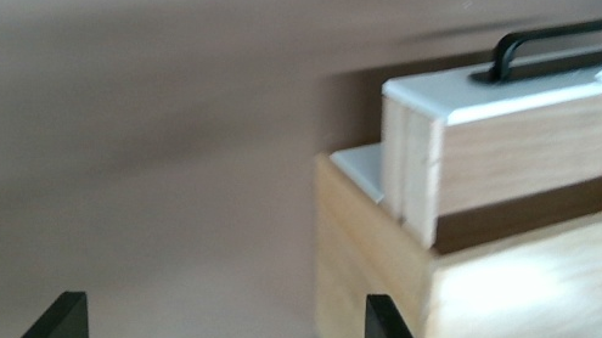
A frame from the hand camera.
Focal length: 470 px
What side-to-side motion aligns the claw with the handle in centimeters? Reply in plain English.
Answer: The left/right displacement of the handle relative to the tool tip is 19.4 cm right.
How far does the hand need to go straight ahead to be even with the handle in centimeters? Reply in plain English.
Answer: The along-axis distance from the fingertips to the handle works out to 18.8 cm.
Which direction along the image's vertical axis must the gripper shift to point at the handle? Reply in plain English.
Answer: In my own camera frame, to point at the handle I have to go up.
